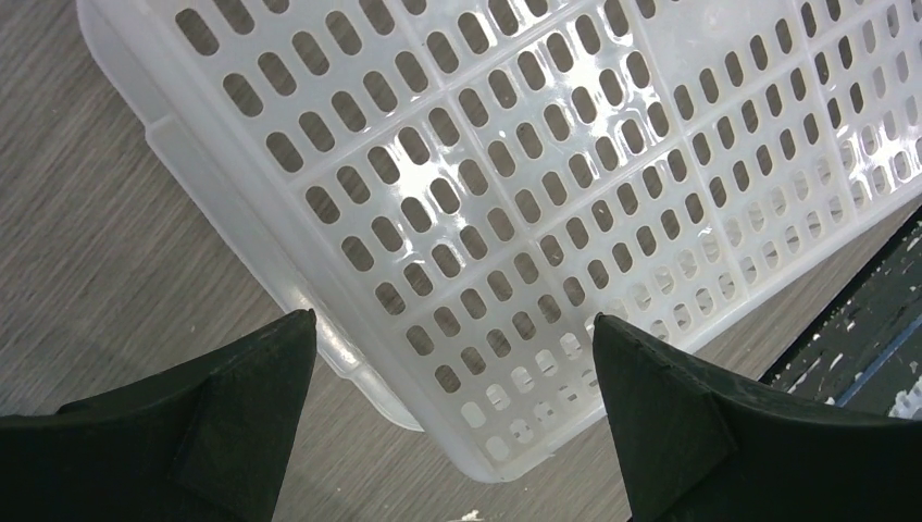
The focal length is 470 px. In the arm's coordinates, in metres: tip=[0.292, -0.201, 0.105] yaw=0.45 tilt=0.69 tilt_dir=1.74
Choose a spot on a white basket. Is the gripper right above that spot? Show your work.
White basket: at (472, 178)
Where the gripper would land: (452, 320)
Offset right in the image: about 0.003 m
Offset up in the image: about 0.044 m
Image right, in the arm's axes = (cos(yaw), sin(yaw)) = (cos(0.45), sin(0.45)) = (0.900, 0.435)
Image up, in the arm's axes = (-sin(yaw), cos(yaw)) = (-0.435, 0.900)
Move = offset right * image right + offset up * image up = 0.003 * (0.900, 0.435) + 0.044 * (-0.435, 0.900) = (-0.016, 0.041) m
New position = tip + move = (0.292, -0.201) + (-0.016, 0.041) = (0.276, -0.160) m
Length of the move = sqrt((-0.016)^2 + 0.041^2) = 0.044 m
Lined up (within 0.02 m)? 0.044 >= 0.02, so no
